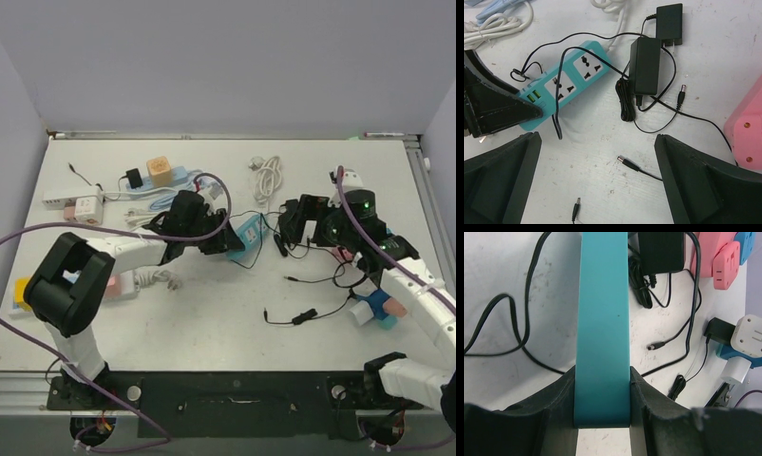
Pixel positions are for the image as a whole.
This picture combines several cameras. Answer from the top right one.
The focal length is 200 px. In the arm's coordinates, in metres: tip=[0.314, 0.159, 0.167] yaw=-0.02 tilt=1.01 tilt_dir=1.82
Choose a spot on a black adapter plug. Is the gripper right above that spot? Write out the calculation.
Black adapter plug: at (645, 65)
Spot straight below the gripper: (641, 132)
Offset right in the image: about 0.014 m
Offset up in the image: about 0.090 m
Image right, in the arm's axes = (cos(yaw), sin(yaw)) = (cos(-0.02), sin(-0.02)) = (1.000, -0.020)
Image up, in the arm's axes = (-sin(yaw), cos(yaw)) = (0.020, 1.000)
Move = offset right * image right + offset up * image up = 0.014 * (1.000, -0.020) + 0.090 * (0.020, 1.000) = (0.016, 0.090) m
Goal = tip + move = (0.314, 0.159) + (0.016, 0.090) = (0.330, 0.249) m
Length of the move = sqrt(0.016^2 + 0.090^2) = 0.091 m
Lined up (within 0.02 m)? 0.091 >= 0.02, so no
